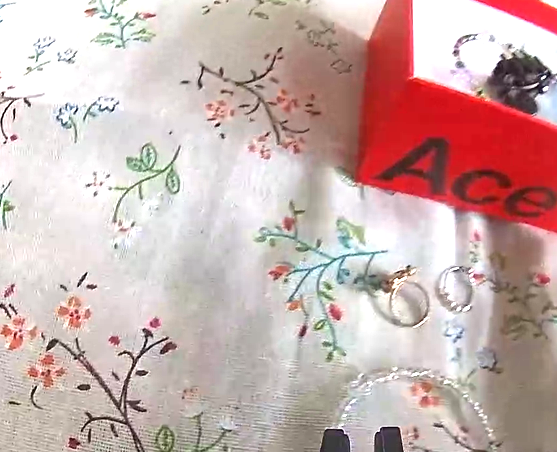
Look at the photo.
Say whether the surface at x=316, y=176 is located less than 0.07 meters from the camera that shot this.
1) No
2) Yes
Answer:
1
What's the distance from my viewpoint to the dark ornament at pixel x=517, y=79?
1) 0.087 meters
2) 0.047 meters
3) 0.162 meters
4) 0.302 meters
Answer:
3
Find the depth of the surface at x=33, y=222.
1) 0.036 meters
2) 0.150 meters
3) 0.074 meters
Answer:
2
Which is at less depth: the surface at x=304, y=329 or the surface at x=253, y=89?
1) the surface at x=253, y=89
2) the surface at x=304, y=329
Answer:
2
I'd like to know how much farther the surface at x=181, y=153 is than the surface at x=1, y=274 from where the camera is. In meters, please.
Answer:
0.033 meters.
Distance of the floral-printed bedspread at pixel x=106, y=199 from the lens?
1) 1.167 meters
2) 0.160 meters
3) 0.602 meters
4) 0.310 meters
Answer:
2
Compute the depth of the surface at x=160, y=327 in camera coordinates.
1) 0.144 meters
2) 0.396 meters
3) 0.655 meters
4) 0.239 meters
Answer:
1
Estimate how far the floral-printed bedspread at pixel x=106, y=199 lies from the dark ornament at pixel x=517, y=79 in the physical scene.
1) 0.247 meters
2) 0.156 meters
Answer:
2
